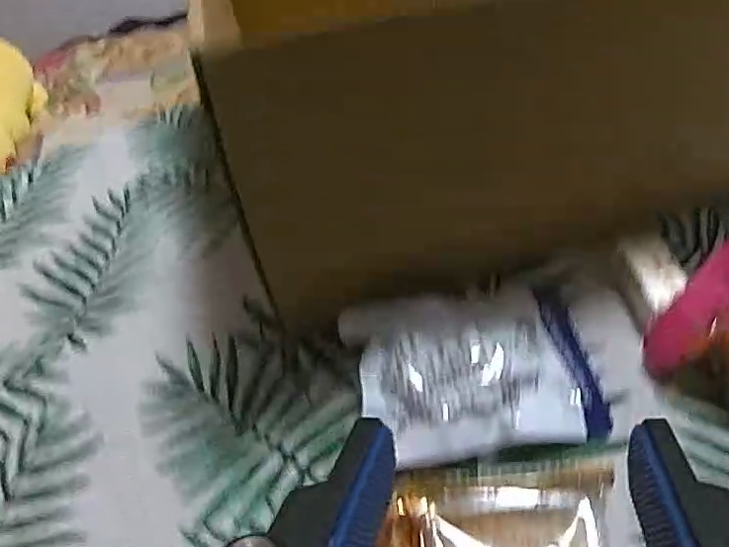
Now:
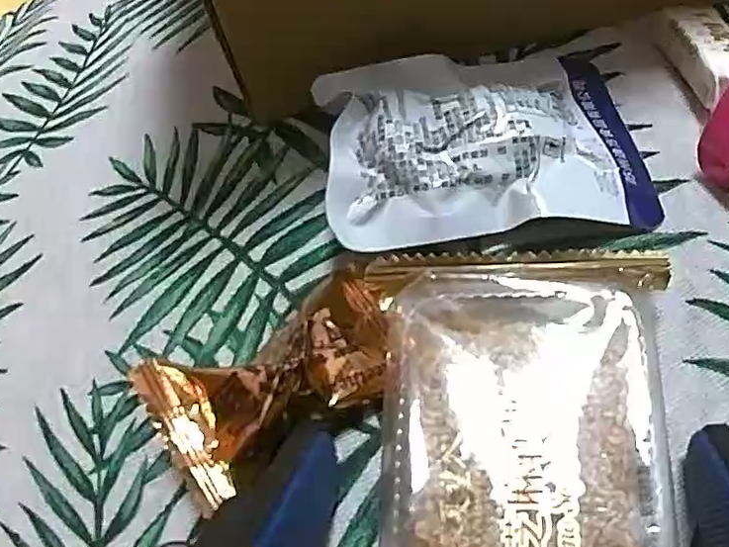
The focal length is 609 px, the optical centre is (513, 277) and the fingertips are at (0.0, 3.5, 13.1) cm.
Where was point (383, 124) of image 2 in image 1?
[400, 362]
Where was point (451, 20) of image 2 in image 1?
[444, 254]
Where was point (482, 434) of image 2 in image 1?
out of view
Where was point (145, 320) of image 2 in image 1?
[213, 506]
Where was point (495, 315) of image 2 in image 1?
[494, 520]
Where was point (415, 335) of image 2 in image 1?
[442, 537]
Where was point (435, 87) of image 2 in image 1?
[437, 325]
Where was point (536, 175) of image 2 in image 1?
[517, 404]
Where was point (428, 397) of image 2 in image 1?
out of view
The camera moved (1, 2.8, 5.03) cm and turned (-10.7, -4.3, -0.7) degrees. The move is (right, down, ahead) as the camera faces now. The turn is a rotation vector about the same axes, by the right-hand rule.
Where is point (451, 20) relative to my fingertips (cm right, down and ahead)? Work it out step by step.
Match in image 1: (444, 254)
Lens distortion: too large to triangulate
Estimated depth ≈ 16.3 cm
Right of the camera ≈ -1.8 cm
Down from the camera ≈ -7.4 cm
Offset = (right, down, depth) − fingertips = (-1.8, -7.4, 16.3) − (0.0, 3.5, 13.1) = (-1.8, -10.9, 3.2) cm
If I closed now, would that point be between the fingertips? no
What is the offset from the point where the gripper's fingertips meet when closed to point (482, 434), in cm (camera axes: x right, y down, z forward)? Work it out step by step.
Match in image 1: out of view, so can't triangulate
Estimated depth ≈ 10.7 cm
Right of the camera = (x − centre x) × depth / focal length = (482 − 513) × 10.7 / 609 = -0.5 cm
Down from the camera = (y − centre y) × depth / focal length = (434 − 277) × 10.7 / 609 = 2.8 cm
Offset = (right, down, depth) − fingertips = (-0.5, 2.8, 10.7) − (0.0, 3.5, 13.1) = (-0.5, -0.7, -2.4) cm
If I closed now, would that point be between the fingertips? maybe
